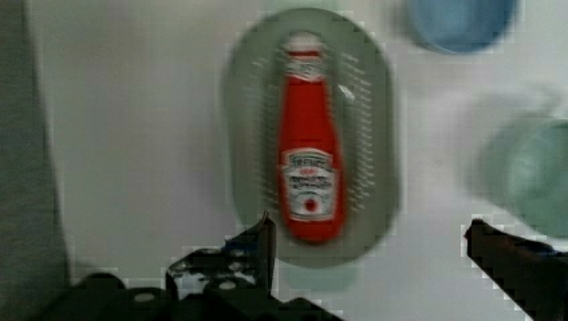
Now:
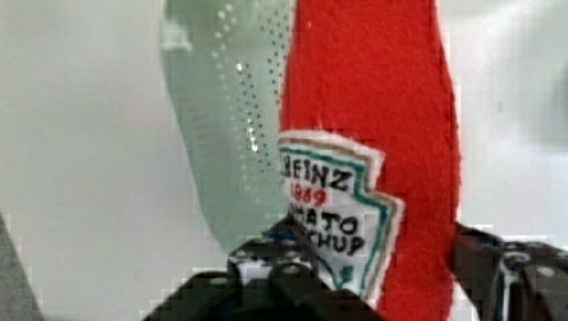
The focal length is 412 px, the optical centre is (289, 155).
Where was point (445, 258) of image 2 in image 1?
moved
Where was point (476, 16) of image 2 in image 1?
[442, 59]
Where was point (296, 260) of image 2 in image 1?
on the gripper
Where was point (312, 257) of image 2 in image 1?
on the gripper
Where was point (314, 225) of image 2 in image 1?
moved
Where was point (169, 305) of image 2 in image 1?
on the gripper
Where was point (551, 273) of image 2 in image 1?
on the gripper
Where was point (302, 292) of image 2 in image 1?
on the gripper
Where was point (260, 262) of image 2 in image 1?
on the gripper
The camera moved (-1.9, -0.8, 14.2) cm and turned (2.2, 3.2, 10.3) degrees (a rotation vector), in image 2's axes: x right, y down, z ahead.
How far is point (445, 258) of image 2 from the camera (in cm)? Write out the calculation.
In image 1: it moved, so can't triangulate
Depth ≈ 14.5 cm
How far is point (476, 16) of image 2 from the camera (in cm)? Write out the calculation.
In image 1: (442, 59)
Lens distortion: small
Corrected for the turn = (442, 59) rotated by (-2.2, -3.2, -10.3) degrees = (398, 54)
Disparity in x = 398 − 476 = -78 px
Pixels from centre = 398 − 289 = 109 px
Depth = (focal length × move right − pixels from centre × move ahead) ÷ disparity = (412 × (-1.9) − 109 × 14.2) ÷ (-78) = (-782.8 − 1547.8) ÷ (-78) = -2330.6 ÷ (-78) = 29.9 cm
